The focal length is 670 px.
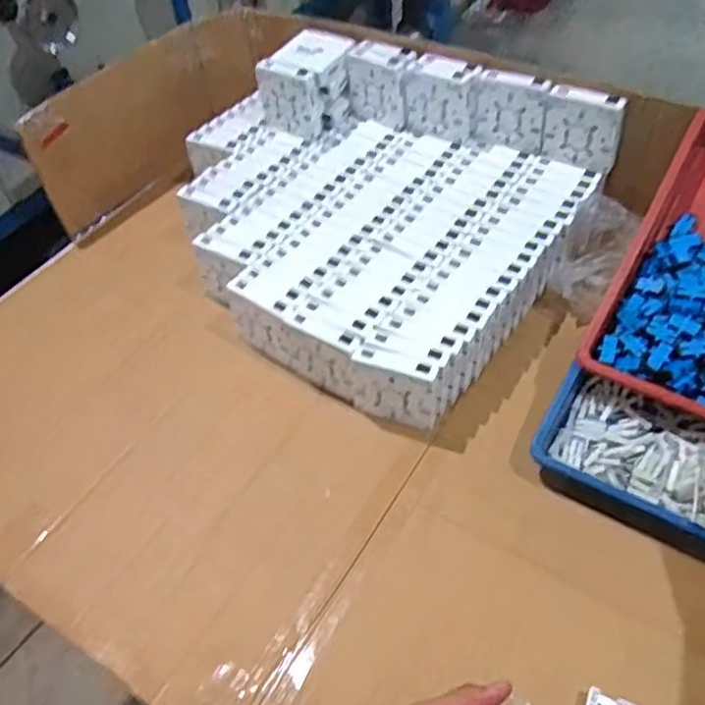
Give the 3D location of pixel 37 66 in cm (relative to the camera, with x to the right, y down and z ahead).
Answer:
(-62.4, -56.8, 132.9)

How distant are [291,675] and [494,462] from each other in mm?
272

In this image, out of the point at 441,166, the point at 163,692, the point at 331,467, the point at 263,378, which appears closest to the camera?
the point at 163,692

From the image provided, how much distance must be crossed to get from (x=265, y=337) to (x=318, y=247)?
120 millimetres

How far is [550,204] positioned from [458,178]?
12.1 centimetres

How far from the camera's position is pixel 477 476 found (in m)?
0.656

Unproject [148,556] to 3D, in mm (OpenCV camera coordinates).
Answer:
(-193, 193, 635)

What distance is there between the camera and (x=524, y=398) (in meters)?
0.718

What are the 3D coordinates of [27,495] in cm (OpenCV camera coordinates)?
(-32.7, 14.4, 67.5)

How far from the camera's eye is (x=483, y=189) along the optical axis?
819 millimetres

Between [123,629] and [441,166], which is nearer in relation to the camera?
[123,629]

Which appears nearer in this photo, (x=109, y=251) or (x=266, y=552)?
(x=266, y=552)

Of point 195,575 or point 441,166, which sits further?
point 441,166

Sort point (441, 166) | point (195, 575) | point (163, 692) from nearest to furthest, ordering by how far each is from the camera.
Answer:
point (163, 692) < point (195, 575) < point (441, 166)

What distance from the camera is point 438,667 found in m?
0.547

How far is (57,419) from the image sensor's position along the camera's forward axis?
28.97 inches

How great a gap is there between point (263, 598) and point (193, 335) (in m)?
0.345

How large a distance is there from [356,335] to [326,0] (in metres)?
2.122

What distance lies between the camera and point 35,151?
2.876ft

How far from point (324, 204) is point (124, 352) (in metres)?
0.300

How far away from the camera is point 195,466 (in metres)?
0.706

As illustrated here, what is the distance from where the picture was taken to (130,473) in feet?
2.283

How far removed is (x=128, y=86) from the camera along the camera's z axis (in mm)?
939
